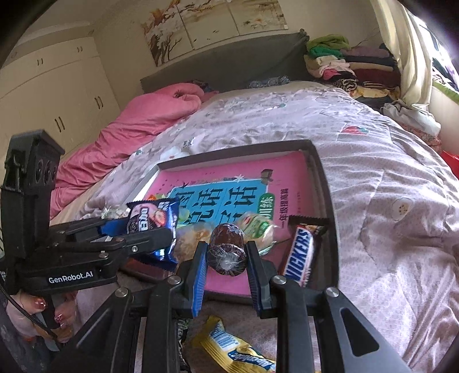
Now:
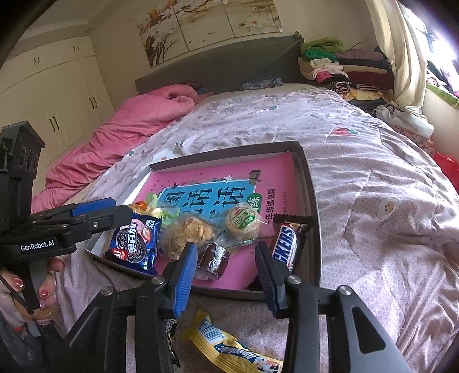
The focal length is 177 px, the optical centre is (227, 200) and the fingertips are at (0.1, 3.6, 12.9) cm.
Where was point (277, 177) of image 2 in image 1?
[289, 177]
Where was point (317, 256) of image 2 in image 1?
[335, 260]
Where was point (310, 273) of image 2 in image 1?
[327, 277]
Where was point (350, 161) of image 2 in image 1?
[363, 160]
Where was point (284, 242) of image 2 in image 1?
[300, 245]
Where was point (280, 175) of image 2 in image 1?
[292, 174]
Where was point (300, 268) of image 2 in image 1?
[317, 272]
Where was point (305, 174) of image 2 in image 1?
[319, 173]
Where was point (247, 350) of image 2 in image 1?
[261, 357]
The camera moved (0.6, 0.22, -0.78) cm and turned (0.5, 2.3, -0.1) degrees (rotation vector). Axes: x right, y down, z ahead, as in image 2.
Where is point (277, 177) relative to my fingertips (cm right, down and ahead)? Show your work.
In image 1: (289, 177)
Lens distortion: small
Corrected for the turn = (289, 177) rotated by (-0.5, -2.3, 0.1) degrees = (281, 179)
Parallax in x = 281 − 277 = 4 px, too small to triangulate
Depth by eye ≈ 23.8 cm
Right of the camera ≈ 7.0 cm
Down from the camera ≈ -3.2 cm
From the fingertips = (right, down, depth) − fingertips = (7.0, -3.2, 23.8) − (0.1, 3.6, 12.9) = (6.9, -6.8, 10.9) cm
If I closed now, would that point be between the fingertips? no
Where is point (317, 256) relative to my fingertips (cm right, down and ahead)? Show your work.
In image 1: (335, 260)
Lens distortion: too large to triangulate
Depth by eye ≈ 11.8 cm
Right of the camera ≈ 7.0 cm
Down from the camera ≈ 4.3 cm
From the fingertips = (right, down, depth) − fingertips = (7.0, 4.3, 11.8) − (0.1, 3.6, 12.9) = (6.9, 0.7, -1.1) cm
If I closed now, would that point be between the fingertips? no
